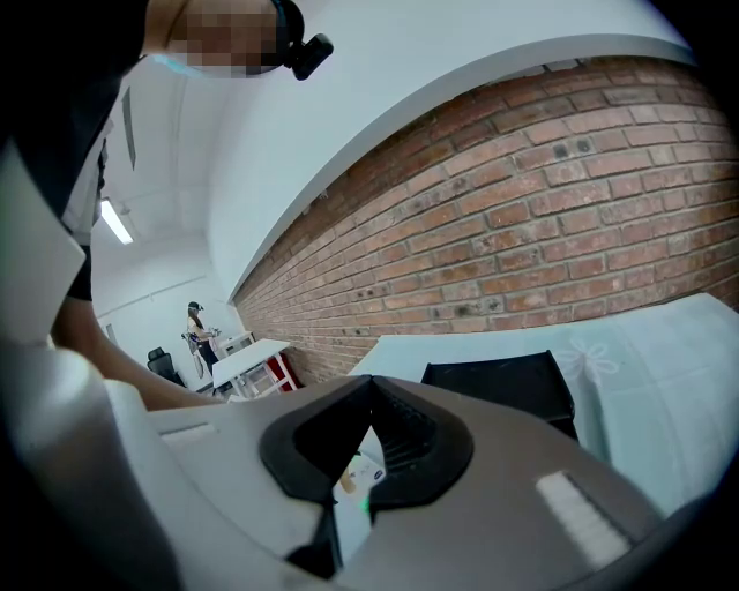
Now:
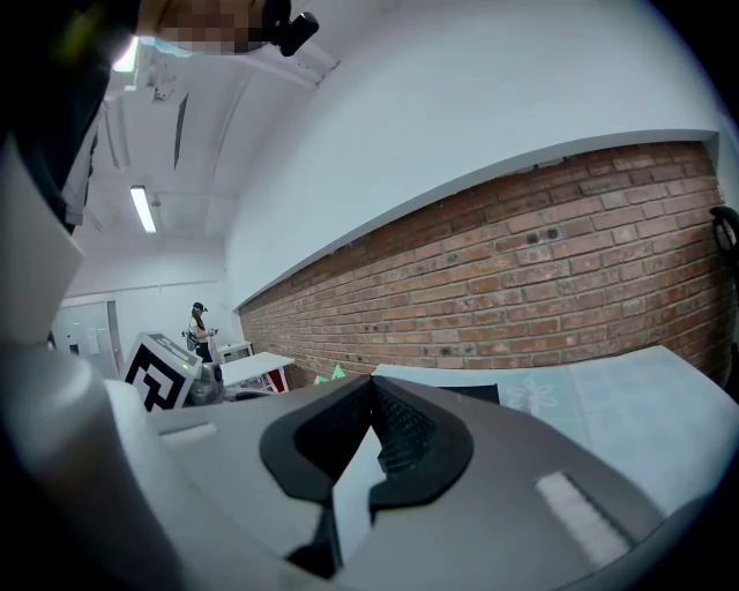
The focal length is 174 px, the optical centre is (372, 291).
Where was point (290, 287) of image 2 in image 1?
[272, 264]
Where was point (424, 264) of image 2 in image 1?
[422, 199]
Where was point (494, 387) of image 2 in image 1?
[546, 354]
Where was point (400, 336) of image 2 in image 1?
[401, 299]
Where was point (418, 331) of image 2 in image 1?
[424, 289]
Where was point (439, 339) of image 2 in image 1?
[453, 296]
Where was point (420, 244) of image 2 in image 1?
[413, 172]
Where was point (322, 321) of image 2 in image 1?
[310, 295]
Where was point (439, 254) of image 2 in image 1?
[441, 181]
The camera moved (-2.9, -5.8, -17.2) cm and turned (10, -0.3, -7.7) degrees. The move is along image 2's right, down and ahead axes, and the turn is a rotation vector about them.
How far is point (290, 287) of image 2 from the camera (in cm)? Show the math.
Same point in image 1: (272, 264)
Lens distortion: too large to triangulate
Depth ≈ 141.3 cm
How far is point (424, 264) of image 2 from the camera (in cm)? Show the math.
Same point in image 1: (422, 199)
Lens distortion: too large to triangulate
Depth ≈ 67.8 cm
